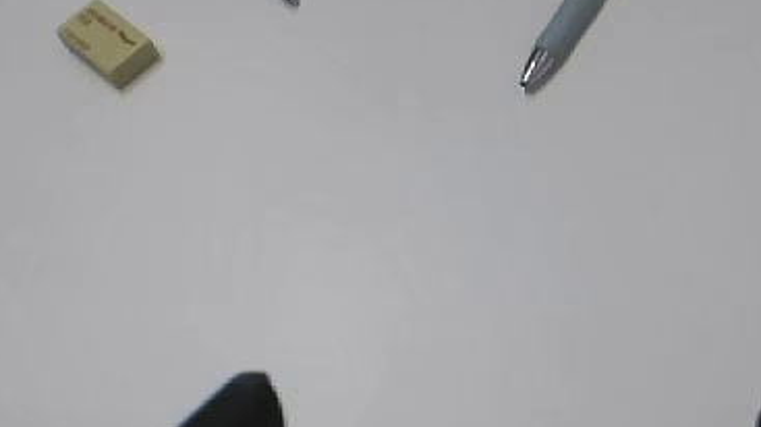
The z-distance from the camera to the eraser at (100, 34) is 15 inches.
